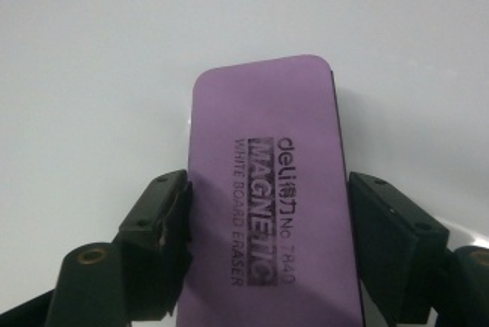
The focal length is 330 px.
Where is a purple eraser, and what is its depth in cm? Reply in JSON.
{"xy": [268, 308], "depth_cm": 7.7}
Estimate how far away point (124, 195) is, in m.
0.14
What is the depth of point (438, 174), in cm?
11.9
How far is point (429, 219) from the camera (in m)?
0.07
